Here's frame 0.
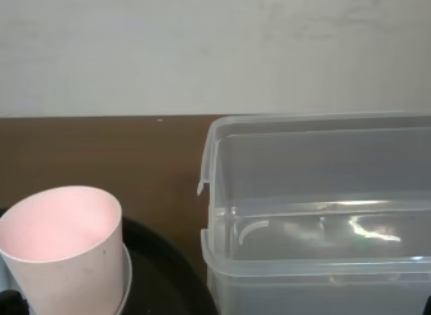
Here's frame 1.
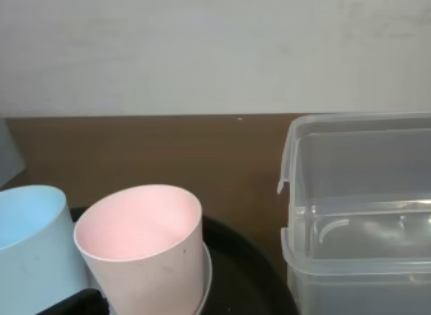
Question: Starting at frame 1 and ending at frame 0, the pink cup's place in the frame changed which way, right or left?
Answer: left

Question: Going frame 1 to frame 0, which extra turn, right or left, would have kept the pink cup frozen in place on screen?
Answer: left

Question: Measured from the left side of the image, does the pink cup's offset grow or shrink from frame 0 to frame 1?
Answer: grow

